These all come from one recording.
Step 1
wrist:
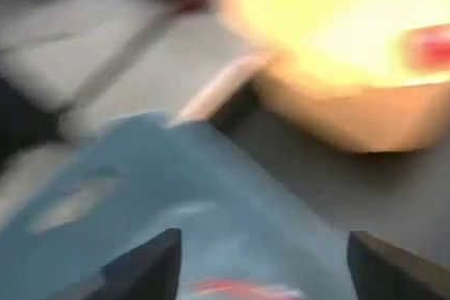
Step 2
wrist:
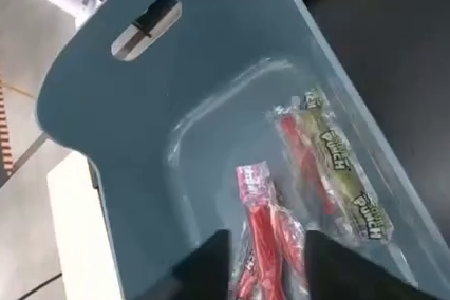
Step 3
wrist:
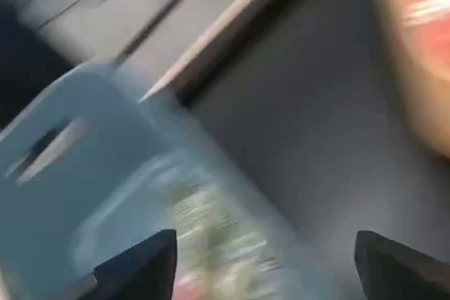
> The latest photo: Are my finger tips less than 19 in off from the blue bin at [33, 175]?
yes
